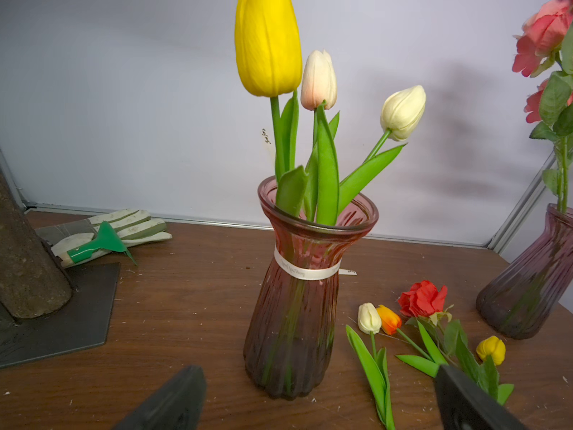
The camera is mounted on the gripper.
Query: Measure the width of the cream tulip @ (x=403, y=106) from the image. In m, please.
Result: 0.034 m.
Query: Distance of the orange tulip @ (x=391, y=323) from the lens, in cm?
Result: 37.6 cm.
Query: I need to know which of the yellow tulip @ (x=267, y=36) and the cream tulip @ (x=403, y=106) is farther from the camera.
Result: The cream tulip.
